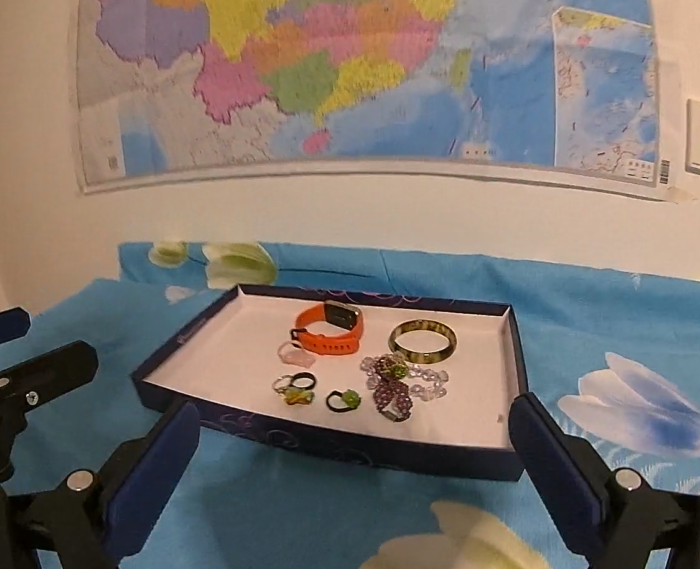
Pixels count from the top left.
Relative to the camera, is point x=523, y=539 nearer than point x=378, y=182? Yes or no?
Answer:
Yes
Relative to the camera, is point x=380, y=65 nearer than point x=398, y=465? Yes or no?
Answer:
No
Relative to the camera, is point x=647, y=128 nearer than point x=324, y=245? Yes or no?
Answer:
Yes
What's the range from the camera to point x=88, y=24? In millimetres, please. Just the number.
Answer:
456
